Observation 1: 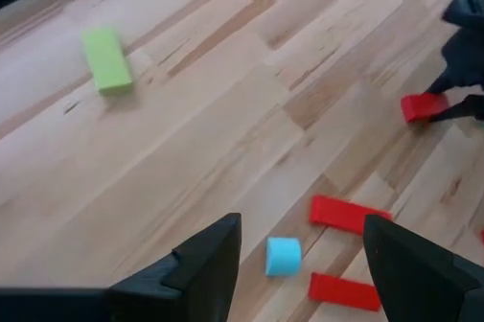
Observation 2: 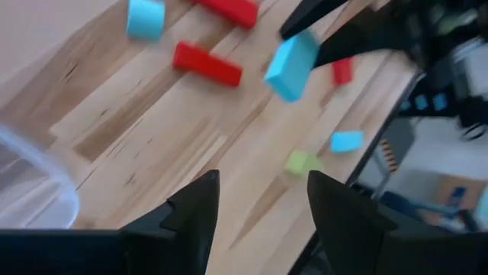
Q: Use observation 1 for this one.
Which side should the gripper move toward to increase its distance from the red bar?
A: Left
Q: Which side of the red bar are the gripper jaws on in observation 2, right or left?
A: Left
